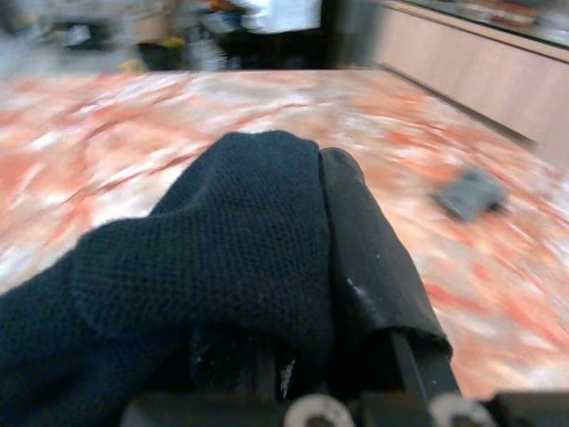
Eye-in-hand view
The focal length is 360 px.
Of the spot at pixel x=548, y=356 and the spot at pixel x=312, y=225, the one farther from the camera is the spot at pixel x=548, y=356.
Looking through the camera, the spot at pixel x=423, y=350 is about 76 mm away.
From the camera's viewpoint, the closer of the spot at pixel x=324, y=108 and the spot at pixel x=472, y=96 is the spot at pixel x=324, y=108.
